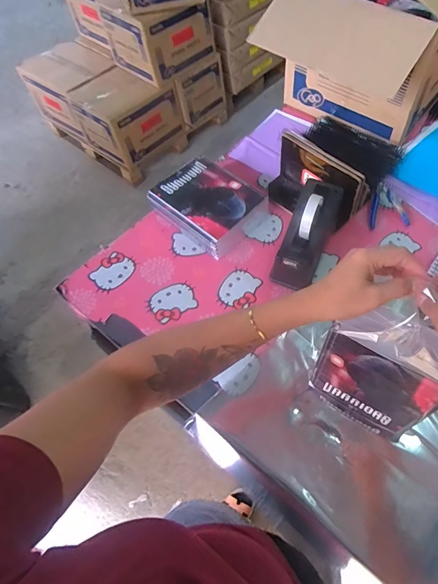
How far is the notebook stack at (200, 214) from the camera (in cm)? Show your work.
Opposite edges: (158, 182), (236, 244)
Real span ~ 21.0 cm
Span in the image = sqrt((236 - 158)**2 + (244 - 182)**2) = 100 px
Focal length ~ 370 px
Distance from the camera = focal length * real span / span in the image = 370 * 21.0 / 100 = 77.7 cm
